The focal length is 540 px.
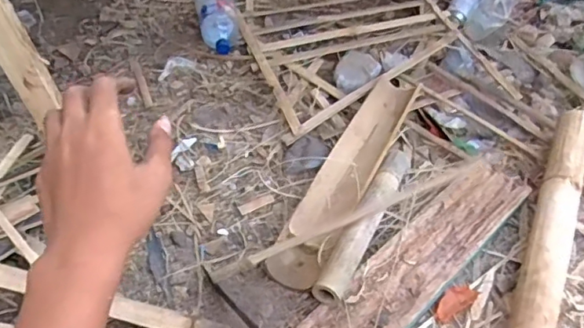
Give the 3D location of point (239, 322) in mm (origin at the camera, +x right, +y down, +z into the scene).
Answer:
(-81, 242, 818)

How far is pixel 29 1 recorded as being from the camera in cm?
135.1

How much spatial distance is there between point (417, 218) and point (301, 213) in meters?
0.195

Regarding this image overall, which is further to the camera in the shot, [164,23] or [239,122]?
[164,23]

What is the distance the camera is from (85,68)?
3.924 feet

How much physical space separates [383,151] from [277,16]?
0.548 m

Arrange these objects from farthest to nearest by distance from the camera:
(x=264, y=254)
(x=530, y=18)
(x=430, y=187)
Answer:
(x=530, y=18) > (x=430, y=187) > (x=264, y=254)

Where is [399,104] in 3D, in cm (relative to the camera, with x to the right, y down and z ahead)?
(22.2, -12.3, 111.3)

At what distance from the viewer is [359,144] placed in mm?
1018

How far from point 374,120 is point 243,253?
38.6cm

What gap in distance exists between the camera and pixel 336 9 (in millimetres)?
1402

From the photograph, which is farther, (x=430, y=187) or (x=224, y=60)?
(x=224, y=60)

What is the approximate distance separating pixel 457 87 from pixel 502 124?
133 mm

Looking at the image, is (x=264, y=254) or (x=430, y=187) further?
(x=430, y=187)

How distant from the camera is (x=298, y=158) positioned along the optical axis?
1013 millimetres

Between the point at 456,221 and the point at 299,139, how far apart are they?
331mm

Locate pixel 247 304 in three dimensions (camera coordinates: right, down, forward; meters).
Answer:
(-0.069, 0.218, 0.836)

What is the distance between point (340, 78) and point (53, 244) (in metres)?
0.906

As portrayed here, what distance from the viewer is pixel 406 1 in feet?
4.561

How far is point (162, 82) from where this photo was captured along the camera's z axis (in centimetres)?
118.3

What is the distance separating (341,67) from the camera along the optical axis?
119.3 cm

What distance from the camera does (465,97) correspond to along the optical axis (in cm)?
118.4

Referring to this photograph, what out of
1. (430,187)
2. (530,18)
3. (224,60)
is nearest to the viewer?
(430,187)
